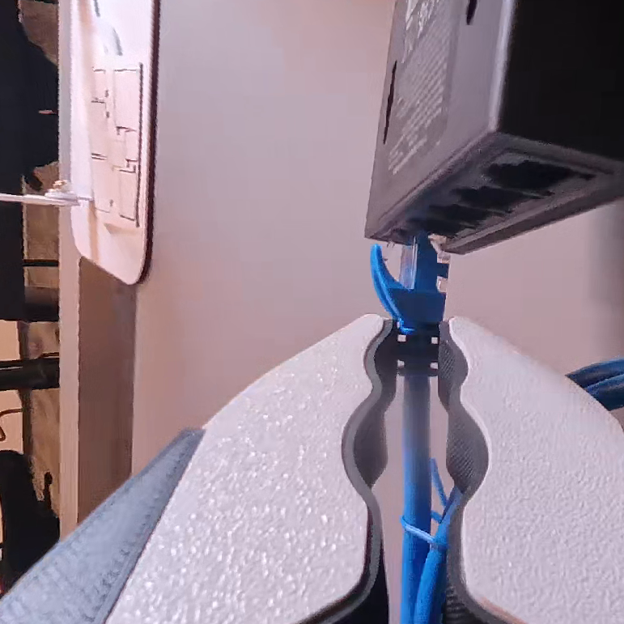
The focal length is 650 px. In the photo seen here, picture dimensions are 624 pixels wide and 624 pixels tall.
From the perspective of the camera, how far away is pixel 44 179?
9.635ft

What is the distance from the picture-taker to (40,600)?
7.4 centimetres

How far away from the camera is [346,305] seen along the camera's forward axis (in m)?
0.241

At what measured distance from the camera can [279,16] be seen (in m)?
0.279

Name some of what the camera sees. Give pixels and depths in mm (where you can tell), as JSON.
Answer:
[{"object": "blue ethernet cord", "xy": [419, 544]}, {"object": "plug", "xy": [415, 270], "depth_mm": 126}, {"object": "black switch", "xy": [541, 65], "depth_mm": 68}]
